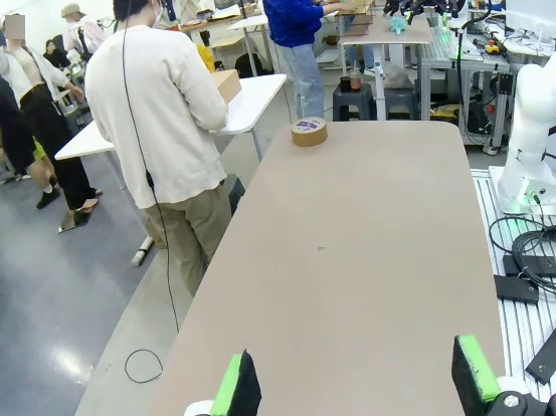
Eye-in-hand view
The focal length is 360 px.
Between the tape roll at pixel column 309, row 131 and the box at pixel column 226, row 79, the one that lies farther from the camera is the box.
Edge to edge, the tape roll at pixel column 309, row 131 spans 0.4 ft.
